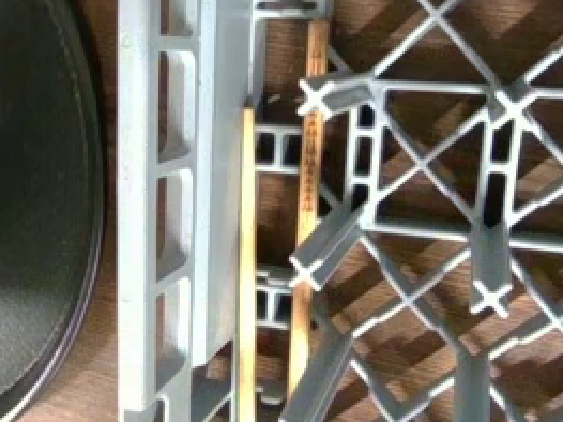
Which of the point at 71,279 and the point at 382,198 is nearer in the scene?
the point at 382,198

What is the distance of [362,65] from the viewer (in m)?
0.281

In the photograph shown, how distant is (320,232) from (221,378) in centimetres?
10.9

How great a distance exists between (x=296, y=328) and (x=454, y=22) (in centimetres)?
13.6

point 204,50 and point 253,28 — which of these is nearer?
point 204,50

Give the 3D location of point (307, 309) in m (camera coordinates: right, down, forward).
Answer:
(0.010, 0.041, 0.290)

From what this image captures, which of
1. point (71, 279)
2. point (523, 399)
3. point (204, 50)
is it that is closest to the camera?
point (204, 50)

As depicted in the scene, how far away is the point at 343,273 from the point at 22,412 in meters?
0.181

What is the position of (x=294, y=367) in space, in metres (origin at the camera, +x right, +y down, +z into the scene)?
(0.005, 0.067, 0.300)

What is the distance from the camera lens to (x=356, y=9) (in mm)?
277

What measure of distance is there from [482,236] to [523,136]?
0.136 ft

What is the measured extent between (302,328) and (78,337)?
132mm

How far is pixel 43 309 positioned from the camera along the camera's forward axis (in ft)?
1.154

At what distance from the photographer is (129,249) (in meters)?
0.219

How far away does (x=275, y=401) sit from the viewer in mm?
314

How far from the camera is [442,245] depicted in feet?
0.933

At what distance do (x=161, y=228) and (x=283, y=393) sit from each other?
0.357 ft

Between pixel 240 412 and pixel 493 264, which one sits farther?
pixel 240 412

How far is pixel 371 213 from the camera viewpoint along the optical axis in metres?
0.280

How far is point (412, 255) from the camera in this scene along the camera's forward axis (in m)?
0.289

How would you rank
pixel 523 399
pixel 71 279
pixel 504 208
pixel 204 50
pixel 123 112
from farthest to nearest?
pixel 71 279 > pixel 523 399 > pixel 504 208 > pixel 204 50 > pixel 123 112

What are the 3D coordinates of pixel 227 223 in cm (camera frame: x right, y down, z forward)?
(-2.2, 0.5, 27.9)

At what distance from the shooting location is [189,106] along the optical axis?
239 mm
